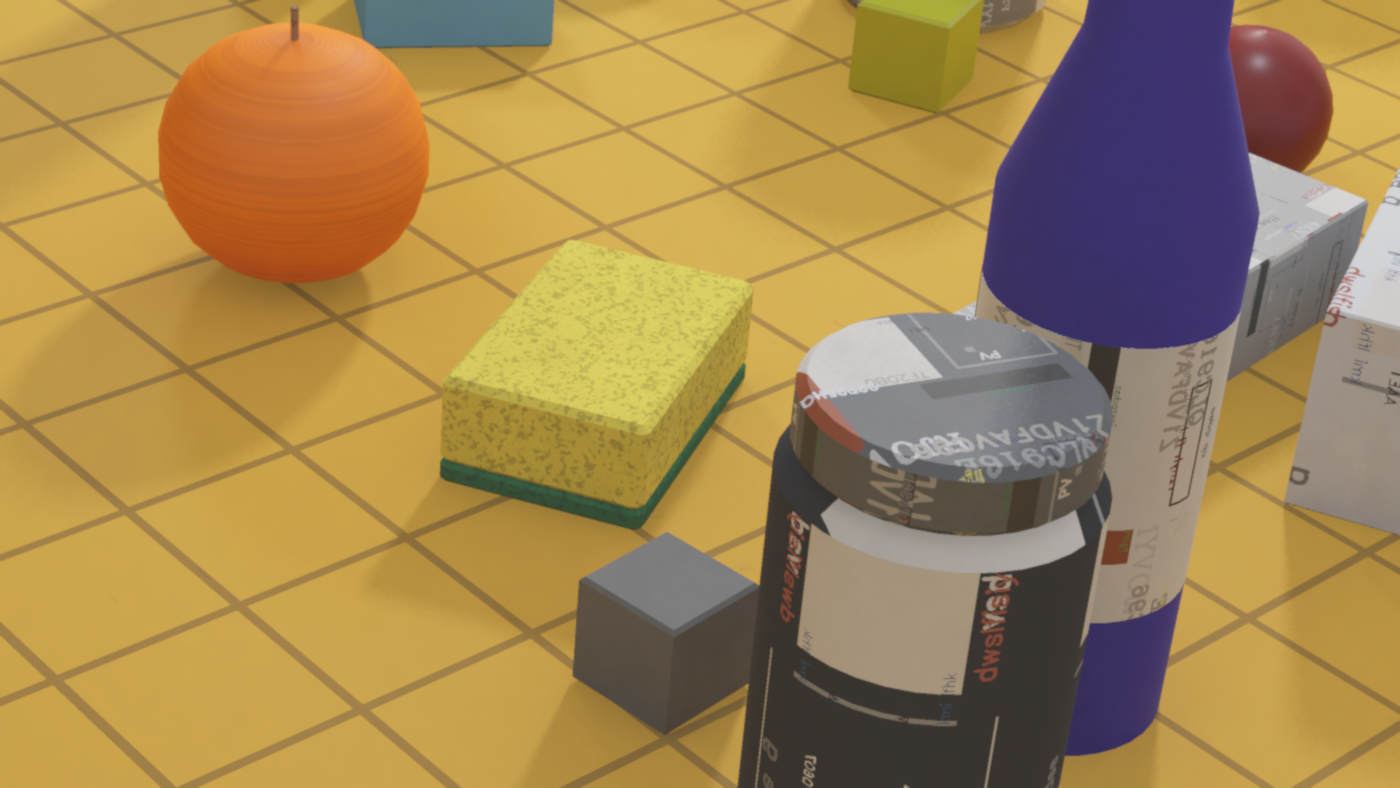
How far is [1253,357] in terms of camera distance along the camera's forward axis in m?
0.84

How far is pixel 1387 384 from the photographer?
0.74 meters

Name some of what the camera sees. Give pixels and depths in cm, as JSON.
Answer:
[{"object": "block", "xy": [915, 50], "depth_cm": 97.1}, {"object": "sponge", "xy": [596, 383], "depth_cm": 73.8}]

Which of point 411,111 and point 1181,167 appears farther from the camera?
point 411,111

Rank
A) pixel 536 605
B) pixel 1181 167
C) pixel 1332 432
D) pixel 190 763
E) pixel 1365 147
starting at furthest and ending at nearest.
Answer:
pixel 1365 147
pixel 1332 432
pixel 536 605
pixel 190 763
pixel 1181 167

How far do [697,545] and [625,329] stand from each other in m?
0.07

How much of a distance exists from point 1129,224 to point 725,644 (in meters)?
0.15

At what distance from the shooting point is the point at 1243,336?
2.709 ft

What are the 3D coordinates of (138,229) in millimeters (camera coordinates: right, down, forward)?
(-176, -52, 860)

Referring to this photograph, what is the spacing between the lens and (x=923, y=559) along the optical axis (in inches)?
19.74

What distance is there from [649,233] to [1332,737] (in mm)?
299

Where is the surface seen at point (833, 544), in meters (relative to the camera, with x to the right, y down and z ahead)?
(0.025, 0.028, 0.508)

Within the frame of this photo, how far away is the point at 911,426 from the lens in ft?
1.66

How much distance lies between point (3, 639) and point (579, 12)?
16.93 inches

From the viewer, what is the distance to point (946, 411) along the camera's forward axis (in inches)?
20.09

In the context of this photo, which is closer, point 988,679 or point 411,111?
point 988,679

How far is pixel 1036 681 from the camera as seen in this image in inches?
20.54

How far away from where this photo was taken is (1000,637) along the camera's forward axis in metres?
0.51
